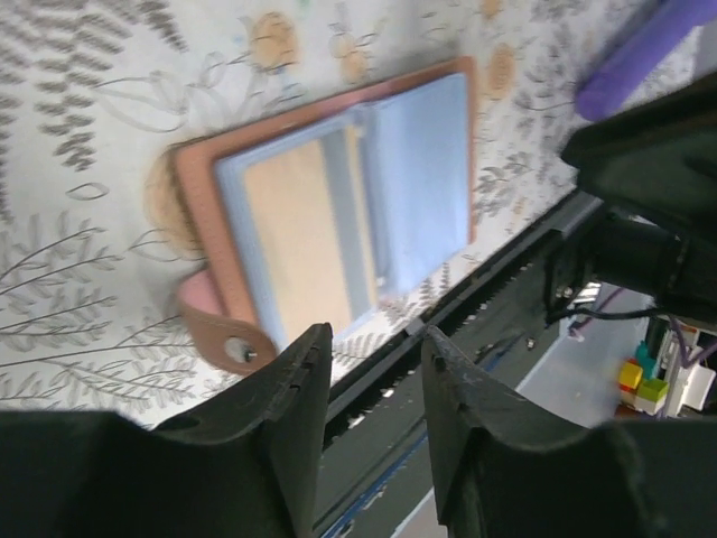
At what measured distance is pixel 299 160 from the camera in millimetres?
173

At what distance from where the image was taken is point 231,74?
15.7cm

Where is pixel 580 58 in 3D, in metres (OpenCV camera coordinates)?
(0.159, -0.150, 0.336)

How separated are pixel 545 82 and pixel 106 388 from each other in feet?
0.978

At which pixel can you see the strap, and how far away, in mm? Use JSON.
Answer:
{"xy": [223, 331], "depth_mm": 144}

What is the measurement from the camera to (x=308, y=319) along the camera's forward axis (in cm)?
20.0

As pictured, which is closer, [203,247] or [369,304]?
[203,247]

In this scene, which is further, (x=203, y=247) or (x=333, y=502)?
(x=333, y=502)

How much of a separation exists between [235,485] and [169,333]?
0.126m

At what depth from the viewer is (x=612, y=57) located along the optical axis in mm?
349

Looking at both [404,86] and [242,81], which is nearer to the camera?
[242,81]

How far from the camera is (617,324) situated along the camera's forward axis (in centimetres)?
63.5

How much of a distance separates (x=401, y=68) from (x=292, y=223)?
0.089 meters

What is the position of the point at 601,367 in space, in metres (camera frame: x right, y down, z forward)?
(0.329, 0.133, 0.634)

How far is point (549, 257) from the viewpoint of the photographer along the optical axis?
38.7 cm

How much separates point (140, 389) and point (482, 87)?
0.219m

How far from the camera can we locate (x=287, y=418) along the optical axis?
0.078 meters

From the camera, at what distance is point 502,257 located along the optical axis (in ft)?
1.120
